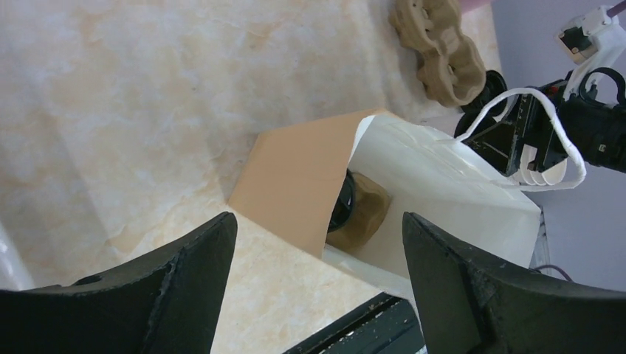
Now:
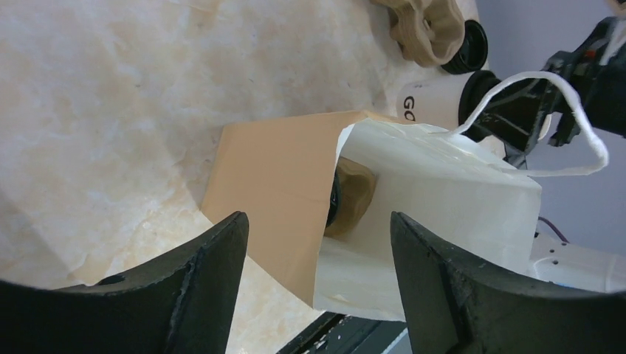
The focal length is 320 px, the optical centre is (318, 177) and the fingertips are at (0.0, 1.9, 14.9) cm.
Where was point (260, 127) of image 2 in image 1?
[290, 130]
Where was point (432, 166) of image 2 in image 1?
[441, 185]
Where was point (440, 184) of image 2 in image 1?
[448, 206]
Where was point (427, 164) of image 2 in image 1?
[437, 182]
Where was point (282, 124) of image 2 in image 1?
[309, 126]
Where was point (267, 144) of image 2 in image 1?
[297, 141]
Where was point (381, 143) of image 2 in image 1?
[395, 155]
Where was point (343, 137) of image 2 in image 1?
[360, 129]
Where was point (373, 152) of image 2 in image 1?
[387, 167]
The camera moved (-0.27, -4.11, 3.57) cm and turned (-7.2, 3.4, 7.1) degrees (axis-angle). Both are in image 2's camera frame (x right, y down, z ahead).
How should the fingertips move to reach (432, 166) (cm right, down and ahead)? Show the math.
In image 1: (441, 185)
Lens distortion: small
Corrected for the turn = (441, 185) rotated by (7.2, -3.4, -7.1) degrees = (418, 131)
Parallax in y = 131 - 166 = -35 px
Pixels from centre = 131 - 177 = -46 px
Depth = (focal length * move down - pixels from centre * move ahead) / parallax = (320 * (-4.11) - (-46) * 3.57) / (-35) = (-1315.2 - (-164.22)) / (-35) = -1150.98 / (-35) = 32.9 cm
Right of the camera = (x - centre x) * depth / focal length = (432 - 318) * 32.9 / 320 = 11.7 cm
Down from the camera = (y - centre y) * depth / focal length = (166 - 177) * 32.9 / 320 = -1.1 cm
Offset = (right, down, depth) - fingertips = (11.7, -1.1, 32.9) - (0.0, 1.9, 14.9) = (11.7, -3.0, 18.0) cm
If I closed now, would that point be between the fingertips? no
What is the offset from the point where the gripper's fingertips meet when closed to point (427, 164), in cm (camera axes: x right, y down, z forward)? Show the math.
In image 1: (437, 182)
Lens distortion: small
Corrected for the turn = (437, 182) rotated by (7.2, -3.4, -7.1) degrees = (414, 129)
Parallax in y = 129 - 164 = -35 px
Pixels from centre = 129 - 177 = -48 px
Depth = (focal length * move down - pixels from centre * move ahead) / parallax = (320 * (-4.11) - (-48) * 3.57) / (-35) = (-1315.2 - (-171.36)) / (-35) = -1143.84 / (-35) = 32.7 cm
Right of the camera = (x - centre x) * depth / focal length = (427 - 318) * 32.7 / 320 = 11.1 cm
Down from the camera = (y - centre y) * depth / focal length = (164 - 177) * 32.7 / 320 = -1.3 cm
Offset = (right, down, depth) - fingertips = (11.1, -1.3, 32.7) - (0.0, 1.9, 14.9) = (11.1, -3.2, 17.8) cm
If I closed now, would that point be between the fingertips? no
